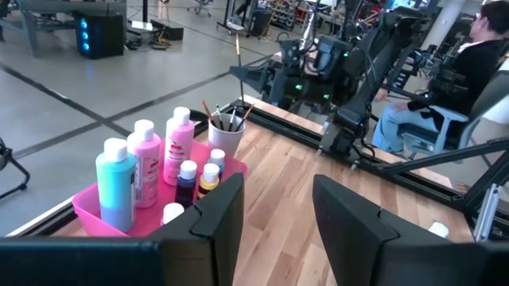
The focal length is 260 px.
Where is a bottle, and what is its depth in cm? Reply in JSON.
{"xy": [115, 162], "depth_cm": 34.2}
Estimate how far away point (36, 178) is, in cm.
147.3
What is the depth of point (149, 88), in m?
2.794
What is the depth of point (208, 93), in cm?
303.4
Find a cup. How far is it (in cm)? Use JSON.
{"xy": [223, 138], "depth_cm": 55.4}
